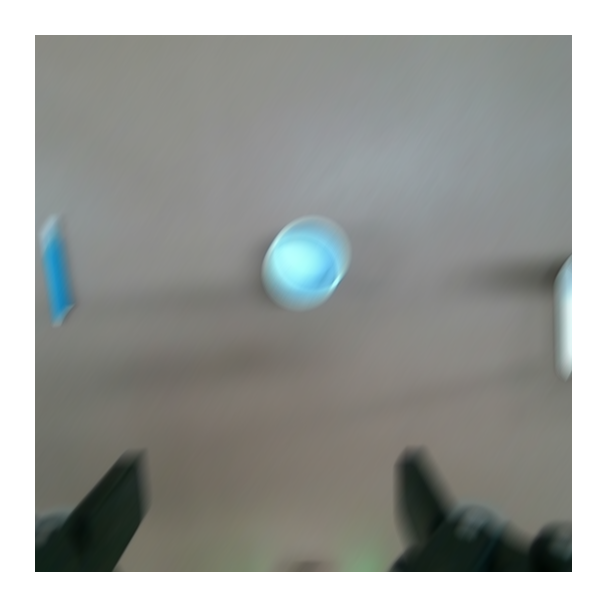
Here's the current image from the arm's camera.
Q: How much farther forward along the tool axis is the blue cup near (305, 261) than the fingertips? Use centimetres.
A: 43.5
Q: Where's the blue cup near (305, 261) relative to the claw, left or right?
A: right
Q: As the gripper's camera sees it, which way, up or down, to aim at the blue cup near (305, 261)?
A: up
